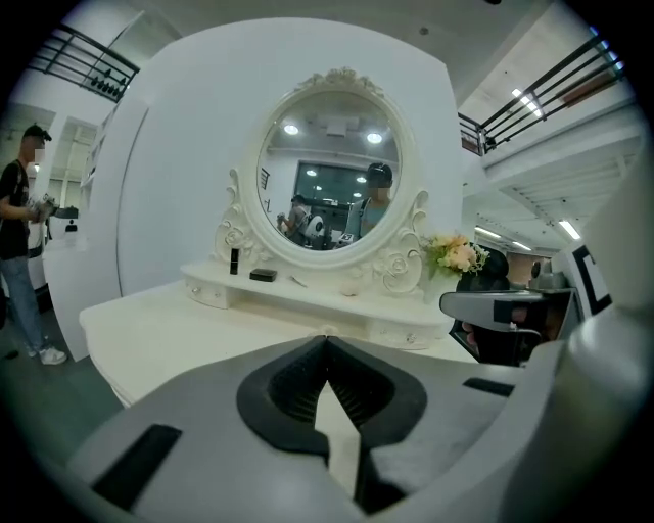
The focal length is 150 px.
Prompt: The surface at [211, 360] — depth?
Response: 20.9 centimeters

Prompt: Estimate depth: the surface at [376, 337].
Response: 34.0 centimeters

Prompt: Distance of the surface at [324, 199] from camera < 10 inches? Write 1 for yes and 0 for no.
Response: 0

